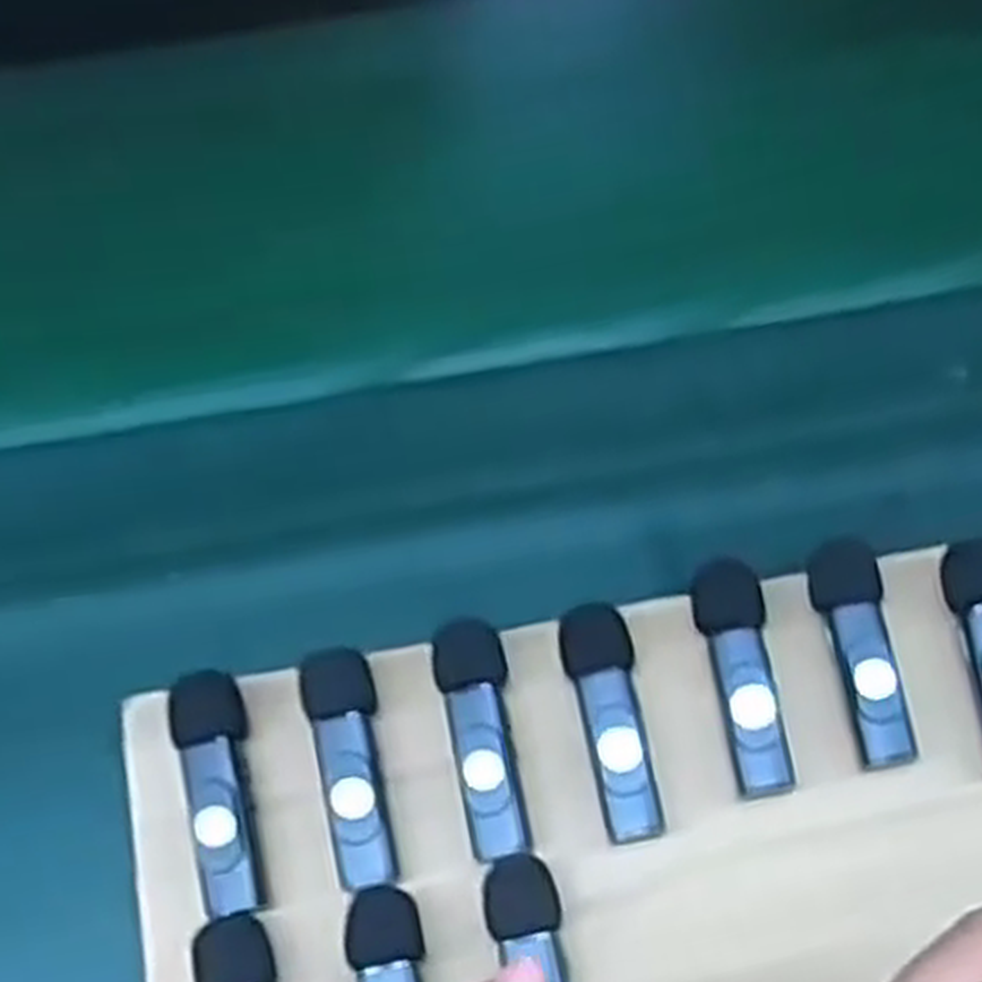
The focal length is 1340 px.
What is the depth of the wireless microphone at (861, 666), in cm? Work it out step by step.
Opposite edges: (835, 539), (883, 768)
Real size parallel to the image plane ≈ 6.3 cm
Apparent size = √((883 − 835)² + (768 − 539)²) = 234 px
Distance = focal length × real size / apparent size = 1340 × 6.3 / 234 = 36.1 cm
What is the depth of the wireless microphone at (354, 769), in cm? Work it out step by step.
Opposite edges: (328, 649), (379, 884)
Real size parallel to the image plane ≈ 6.3 cm
Apparent size = √((379 − 328)² + (884 − 649)²) = 240 px
Distance = focal length × real size / apparent size = 1340 × 6.3 / 240 = 35.2 cm
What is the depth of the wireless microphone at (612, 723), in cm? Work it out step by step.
Opposite edges: (587, 604), (634, 841)
Real size parallel to the image plane ≈ 6.4 cm
Apparent size = √((634 − 587)² + (841 − 604)²) = 242 px
Distance = focal length × real size / apparent size = 1340 × 6.4 / 242 = 35.4 cm
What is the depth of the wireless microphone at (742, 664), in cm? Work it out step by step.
Opposite edges: (719, 558), (763, 798)
Real size parallel to the image plane ≈ 6.5 cm
Apparent size = √((763 − 719)² + (798 − 558)²) = 244 px
Distance = focal length × real size / apparent size = 1340 × 6.5 / 244 = 35.7 cm
